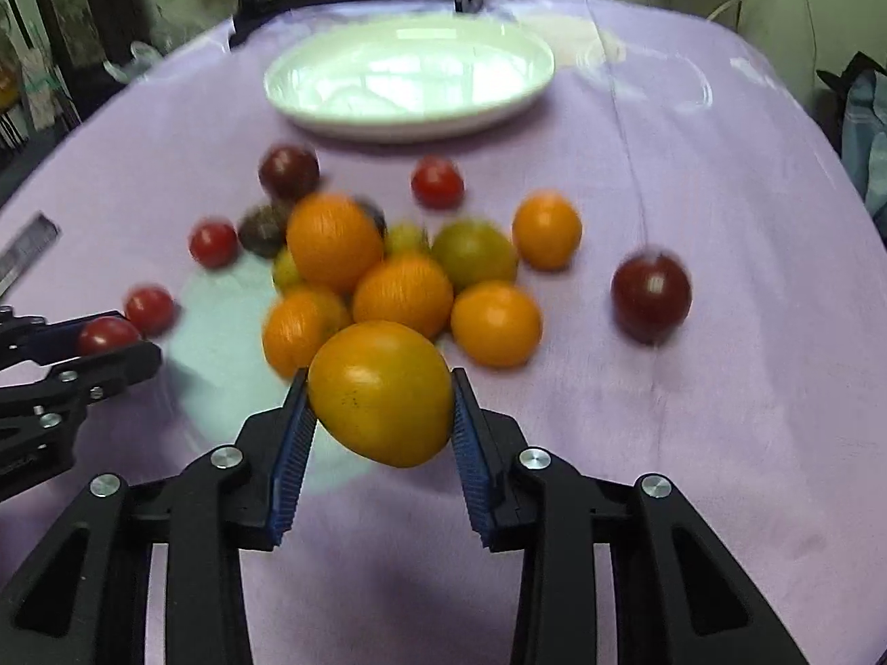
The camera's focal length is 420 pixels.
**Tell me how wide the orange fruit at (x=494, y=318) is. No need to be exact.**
4 centimeters

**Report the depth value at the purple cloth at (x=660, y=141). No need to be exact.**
26 centimeters

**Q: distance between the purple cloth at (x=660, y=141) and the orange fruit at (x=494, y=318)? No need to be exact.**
23 centimeters

